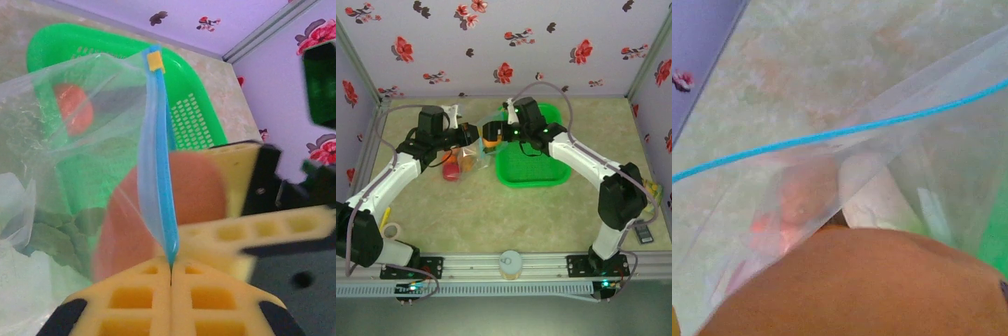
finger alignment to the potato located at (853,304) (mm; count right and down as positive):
2, -11
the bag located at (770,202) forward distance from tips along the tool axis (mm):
286
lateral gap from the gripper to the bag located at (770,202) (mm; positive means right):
-77
